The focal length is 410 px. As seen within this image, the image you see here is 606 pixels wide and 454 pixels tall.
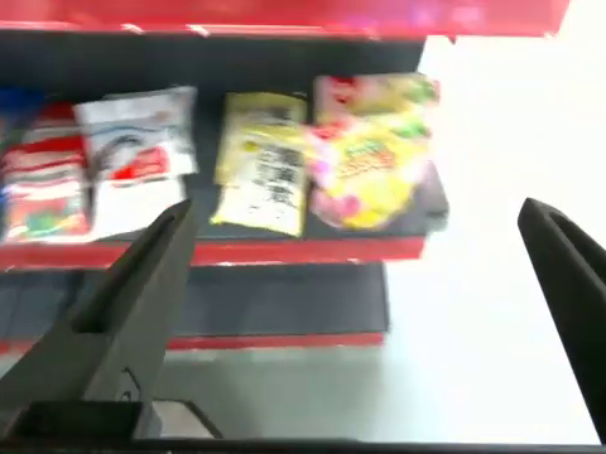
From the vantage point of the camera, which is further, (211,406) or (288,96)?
(211,406)

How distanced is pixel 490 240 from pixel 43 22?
1.32 meters

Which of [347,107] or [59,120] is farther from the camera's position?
[59,120]

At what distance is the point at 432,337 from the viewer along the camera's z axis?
1200 millimetres

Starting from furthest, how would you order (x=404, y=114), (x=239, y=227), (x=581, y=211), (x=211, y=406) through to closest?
1. (x=581, y=211)
2. (x=211, y=406)
3. (x=239, y=227)
4. (x=404, y=114)

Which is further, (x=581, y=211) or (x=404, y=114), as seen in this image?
(x=581, y=211)

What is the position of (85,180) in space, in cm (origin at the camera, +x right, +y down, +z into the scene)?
(-33.5, -7.1, 66.2)

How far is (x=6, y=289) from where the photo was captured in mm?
1033

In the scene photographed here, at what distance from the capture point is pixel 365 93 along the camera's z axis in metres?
0.54

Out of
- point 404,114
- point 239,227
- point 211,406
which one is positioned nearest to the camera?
point 404,114

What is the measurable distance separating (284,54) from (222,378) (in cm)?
83.7

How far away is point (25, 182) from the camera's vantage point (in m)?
0.65

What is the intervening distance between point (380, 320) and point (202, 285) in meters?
0.45

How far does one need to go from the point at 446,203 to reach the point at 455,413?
60.6 centimetres

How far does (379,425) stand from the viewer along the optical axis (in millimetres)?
1099

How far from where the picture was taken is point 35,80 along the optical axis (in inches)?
29.33

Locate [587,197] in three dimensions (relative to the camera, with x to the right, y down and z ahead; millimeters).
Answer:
(1016, -106, 1421)

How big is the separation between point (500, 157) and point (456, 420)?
0.90 m

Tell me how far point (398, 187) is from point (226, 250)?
0.925 feet

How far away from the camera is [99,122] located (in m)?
0.68

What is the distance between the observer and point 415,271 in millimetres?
1273

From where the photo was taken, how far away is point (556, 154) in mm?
1467

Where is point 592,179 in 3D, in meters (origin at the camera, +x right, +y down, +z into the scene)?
(1.052, -0.172, 1.444)
